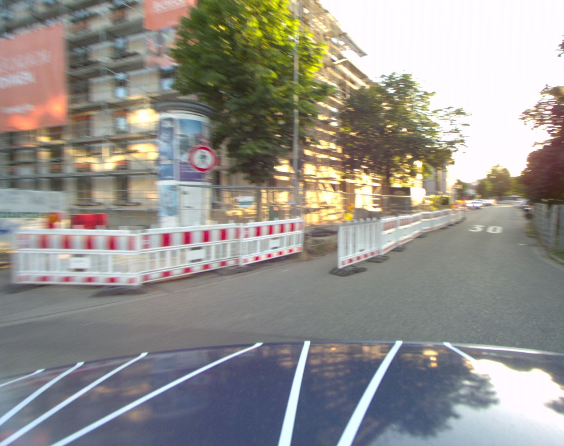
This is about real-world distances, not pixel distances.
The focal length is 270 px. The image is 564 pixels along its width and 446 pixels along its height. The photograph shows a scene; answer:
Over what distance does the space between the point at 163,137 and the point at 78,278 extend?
368 centimetres

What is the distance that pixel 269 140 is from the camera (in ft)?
29.0

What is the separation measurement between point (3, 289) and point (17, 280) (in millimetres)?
386

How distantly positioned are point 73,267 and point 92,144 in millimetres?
13696

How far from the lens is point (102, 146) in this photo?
1777 cm

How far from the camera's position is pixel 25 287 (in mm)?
5238

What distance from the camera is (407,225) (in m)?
10.2

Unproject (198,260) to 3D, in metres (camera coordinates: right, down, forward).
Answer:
(-1.70, 0.77, 5.98)

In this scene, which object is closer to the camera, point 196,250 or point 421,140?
point 196,250

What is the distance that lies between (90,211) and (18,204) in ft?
35.1

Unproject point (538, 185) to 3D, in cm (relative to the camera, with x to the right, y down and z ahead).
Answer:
(1313, -189, 1247)

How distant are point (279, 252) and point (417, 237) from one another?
25.1 ft

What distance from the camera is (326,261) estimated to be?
26.9 ft

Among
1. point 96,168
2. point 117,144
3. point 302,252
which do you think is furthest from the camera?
point 96,168

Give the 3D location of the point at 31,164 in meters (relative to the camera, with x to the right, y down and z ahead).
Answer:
(-17.37, -4.19, 20.69)

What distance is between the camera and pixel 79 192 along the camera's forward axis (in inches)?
759

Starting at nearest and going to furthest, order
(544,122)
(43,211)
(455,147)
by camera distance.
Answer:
1. (43,211)
2. (544,122)
3. (455,147)

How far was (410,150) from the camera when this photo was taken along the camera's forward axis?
15.1 meters

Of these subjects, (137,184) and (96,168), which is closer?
(137,184)

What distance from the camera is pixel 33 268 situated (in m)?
7.19

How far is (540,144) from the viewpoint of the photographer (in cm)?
1307

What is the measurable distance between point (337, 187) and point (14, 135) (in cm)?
2345
